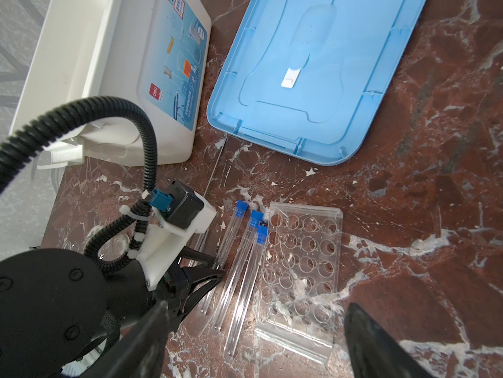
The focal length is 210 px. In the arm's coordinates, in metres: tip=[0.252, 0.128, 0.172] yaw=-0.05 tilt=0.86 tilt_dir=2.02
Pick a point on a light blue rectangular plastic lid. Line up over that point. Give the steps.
Light blue rectangular plastic lid: at (343, 40)
Going straight down, the gripper lands at: (323, 275)
Error right in the picture: about 0.051 m
Error up in the picture: about 0.268 m
Picture right, in the arm's axes = (cos(yaw), sin(yaw)) = (cos(-0.05), sin(-0.05)) = (0.999, -0.050)
Picture up, in the arm's axes = (-sin(yaw), cos(yaw)) = (0.050, 0.999)
Move = error right * picture right + error up * picture up = 0.051 * (0.999, -0.050) + 0.268 * (0.050, 0.999) = (0.064, 0.265) m
Goal = tip + move = (0.252, 0.128) + (0.064, 0.265) = (0.316, 0.393) m
Length of the move = sqrt(0.064^2 + 0.265^2) = 0.273 m
Lined up already (within 0.02 m)? 0.273 >= 0.02, so no
